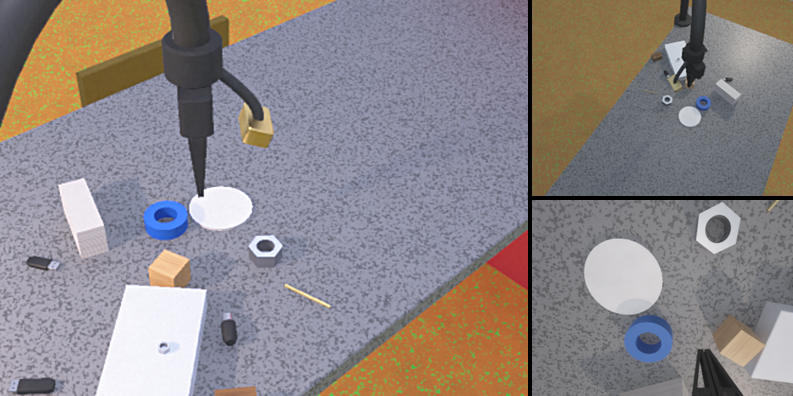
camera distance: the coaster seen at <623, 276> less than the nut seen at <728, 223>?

No

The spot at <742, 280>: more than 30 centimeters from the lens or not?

No

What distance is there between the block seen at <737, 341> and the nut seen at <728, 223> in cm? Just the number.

12.2

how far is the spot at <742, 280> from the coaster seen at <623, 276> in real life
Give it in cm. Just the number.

14.0

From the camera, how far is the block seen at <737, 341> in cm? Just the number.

15.3

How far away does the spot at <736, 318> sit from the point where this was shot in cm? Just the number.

18.3

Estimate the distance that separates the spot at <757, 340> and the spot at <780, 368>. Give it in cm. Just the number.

6.3

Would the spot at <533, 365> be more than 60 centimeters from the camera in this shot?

No

